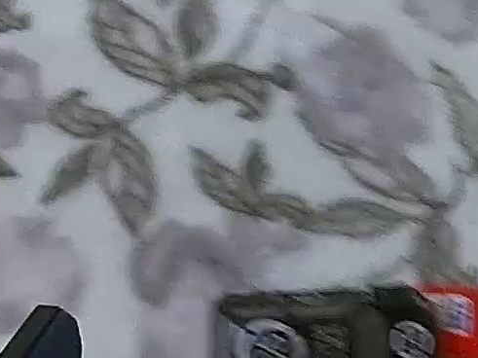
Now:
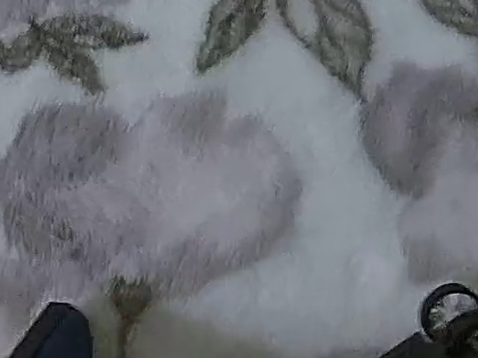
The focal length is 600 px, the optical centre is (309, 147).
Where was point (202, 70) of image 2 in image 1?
[42, 202]
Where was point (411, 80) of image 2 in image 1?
[174, 231]
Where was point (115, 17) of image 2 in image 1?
[2, 157]
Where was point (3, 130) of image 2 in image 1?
out of view
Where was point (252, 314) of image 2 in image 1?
hidden
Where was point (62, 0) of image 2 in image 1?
out of view
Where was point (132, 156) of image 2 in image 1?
out of view
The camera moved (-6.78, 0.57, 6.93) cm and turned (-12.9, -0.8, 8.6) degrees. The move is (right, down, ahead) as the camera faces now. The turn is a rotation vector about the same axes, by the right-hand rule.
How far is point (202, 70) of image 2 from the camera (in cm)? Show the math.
In image 1: (42, 202)
Lens distortion: too large to triangulate
Depth by eye ≈ 13.4 cm
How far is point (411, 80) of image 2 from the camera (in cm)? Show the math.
In image 1: (174, 231)
Lens distortion: small
With the camera's turn undone = (174, 231) rotated by (12.9, 0.8, -8.6) degrees = (188, 114)
Disparity in x = 188 − 411 = -223 px
Pixels from centre = 188 − 309 = -121 px
Depth = (focal length × move right − pixels from centre × move ahead) ÷ disparity = (600 × (-6.78) − (-121) × 6.93) ÷ (-223) = (-4068 − (-838.53)) ÷ (-223) = -3229.47 ÷ (-223) = 14.5 cm
